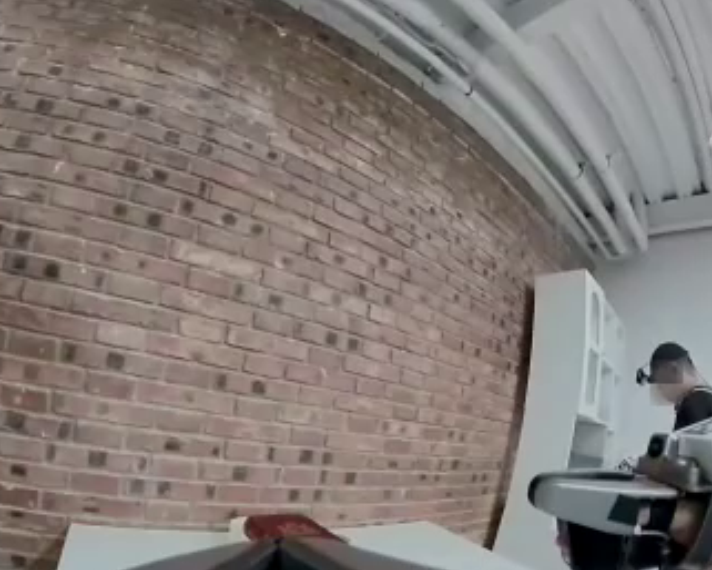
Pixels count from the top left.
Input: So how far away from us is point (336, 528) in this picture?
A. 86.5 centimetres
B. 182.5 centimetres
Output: A
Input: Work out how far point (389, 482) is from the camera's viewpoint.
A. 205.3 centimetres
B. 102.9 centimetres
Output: B
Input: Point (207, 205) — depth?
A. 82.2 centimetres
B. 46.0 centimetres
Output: A
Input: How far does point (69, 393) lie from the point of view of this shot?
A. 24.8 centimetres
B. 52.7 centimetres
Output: B
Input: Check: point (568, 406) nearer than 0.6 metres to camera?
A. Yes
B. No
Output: B
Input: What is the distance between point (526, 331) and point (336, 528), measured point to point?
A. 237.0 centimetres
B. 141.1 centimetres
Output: B
